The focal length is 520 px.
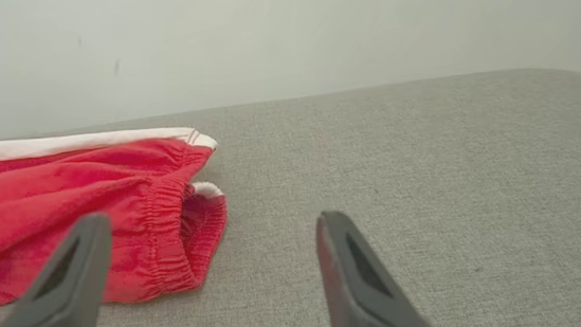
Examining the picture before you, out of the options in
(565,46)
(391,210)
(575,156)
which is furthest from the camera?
(565,46)

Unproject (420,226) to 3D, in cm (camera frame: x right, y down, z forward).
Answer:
(6.7, 3.4, 28.1)

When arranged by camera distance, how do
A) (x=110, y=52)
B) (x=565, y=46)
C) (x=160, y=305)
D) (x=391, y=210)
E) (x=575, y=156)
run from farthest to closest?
1. (x=565, y=46)
2. (x=110, y=52)
3. (x=575, y=156)
4. (x=391, y=210)
5. (x=160, y=305)

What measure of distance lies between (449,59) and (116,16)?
37.3 centimetres

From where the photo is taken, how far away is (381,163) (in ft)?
1.104

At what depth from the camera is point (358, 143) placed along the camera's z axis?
0.361 meters

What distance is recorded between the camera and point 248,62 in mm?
584

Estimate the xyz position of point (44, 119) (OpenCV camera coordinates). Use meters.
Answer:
(-0.289, -0.053, 0.581)

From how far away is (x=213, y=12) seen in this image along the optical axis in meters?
0.551

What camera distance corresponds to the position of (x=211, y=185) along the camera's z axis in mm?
273

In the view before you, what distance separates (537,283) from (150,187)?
0.600 ft

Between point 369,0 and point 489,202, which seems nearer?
point 489,202

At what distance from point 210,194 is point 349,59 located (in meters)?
0.367

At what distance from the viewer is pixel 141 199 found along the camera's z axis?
232 millimetres

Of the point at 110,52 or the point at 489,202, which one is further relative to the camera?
the point at 110,52

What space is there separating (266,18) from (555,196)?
0.357 meters

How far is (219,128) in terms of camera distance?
40.0 centimetres

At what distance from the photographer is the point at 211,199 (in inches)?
10.75

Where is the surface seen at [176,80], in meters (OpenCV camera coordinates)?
(-0.131, -0.094, 0.582)

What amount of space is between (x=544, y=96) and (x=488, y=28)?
20.2cm

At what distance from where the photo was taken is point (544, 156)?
0.343 metres

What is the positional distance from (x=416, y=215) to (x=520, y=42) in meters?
0.410
